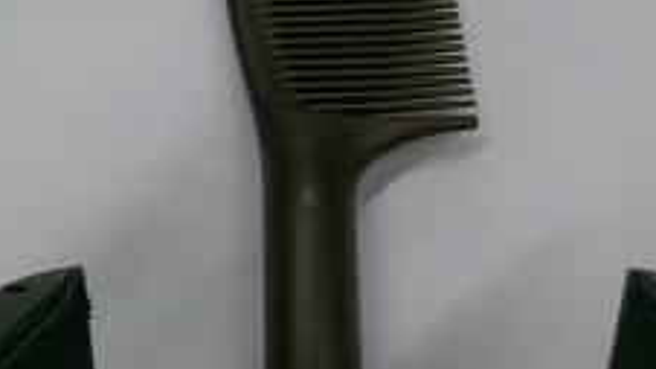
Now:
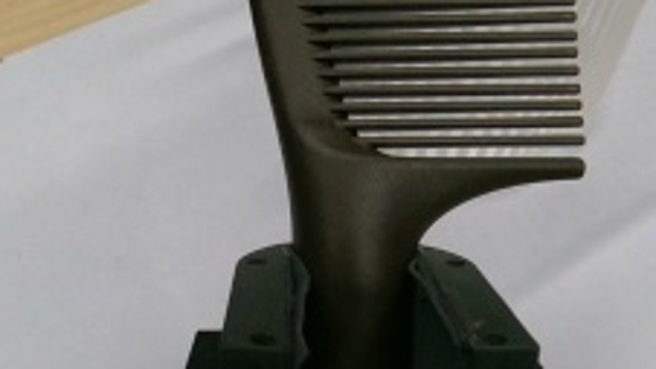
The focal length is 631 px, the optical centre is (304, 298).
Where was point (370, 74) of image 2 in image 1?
moved
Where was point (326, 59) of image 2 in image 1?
moved
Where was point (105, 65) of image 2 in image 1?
out of view
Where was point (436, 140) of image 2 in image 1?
moved
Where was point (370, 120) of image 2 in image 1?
moved
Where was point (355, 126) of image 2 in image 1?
moved
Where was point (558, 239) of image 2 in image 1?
out of view
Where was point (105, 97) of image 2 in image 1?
out of view
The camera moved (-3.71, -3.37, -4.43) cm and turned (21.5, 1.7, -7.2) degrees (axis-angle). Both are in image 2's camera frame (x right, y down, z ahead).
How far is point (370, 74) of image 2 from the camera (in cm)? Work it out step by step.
In image 1: it moved, so can't triangulate
Depth by eye ≈ 10.2 cm
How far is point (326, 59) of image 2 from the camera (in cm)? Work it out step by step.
In image 1: it moved, so can't triangulate
Depth by eye ≈ 10.2 cm
